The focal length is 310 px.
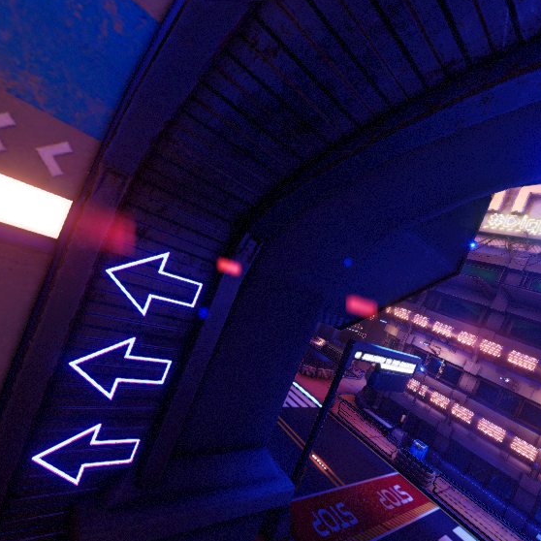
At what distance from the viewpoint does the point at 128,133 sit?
3492 mm

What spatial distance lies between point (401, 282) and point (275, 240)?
20.3 feet

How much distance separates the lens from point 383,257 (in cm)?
860

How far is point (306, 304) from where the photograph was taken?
6790 millimetres

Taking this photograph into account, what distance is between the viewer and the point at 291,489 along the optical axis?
6.96m

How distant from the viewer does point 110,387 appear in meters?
4.80

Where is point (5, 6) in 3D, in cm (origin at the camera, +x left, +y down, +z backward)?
(232, -232, -297)

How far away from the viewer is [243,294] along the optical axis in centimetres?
581

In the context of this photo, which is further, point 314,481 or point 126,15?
point 314,481

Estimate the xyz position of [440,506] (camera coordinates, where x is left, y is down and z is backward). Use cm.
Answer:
(-940, 1302, -1606)

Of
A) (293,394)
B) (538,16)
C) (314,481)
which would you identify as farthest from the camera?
(293,394)

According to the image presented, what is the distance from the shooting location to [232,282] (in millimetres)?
5275

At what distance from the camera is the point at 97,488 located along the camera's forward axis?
5050 mm

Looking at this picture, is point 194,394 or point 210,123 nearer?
point 210,123

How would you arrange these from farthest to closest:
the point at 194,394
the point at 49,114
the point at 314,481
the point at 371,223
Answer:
the point at 314,481, the point at 371,223, the point at 194,394, the point at 49,114

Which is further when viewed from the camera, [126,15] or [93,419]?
[93,419]

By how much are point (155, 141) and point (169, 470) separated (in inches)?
218

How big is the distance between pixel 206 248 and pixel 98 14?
9.56 ft

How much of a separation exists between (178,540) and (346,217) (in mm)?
6877

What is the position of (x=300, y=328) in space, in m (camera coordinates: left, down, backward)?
(-0.68, 1.30, -6.85)

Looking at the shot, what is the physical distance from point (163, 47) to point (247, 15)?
79cm

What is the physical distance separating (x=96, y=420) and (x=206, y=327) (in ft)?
7.00

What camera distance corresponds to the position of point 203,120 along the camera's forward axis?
146 inches
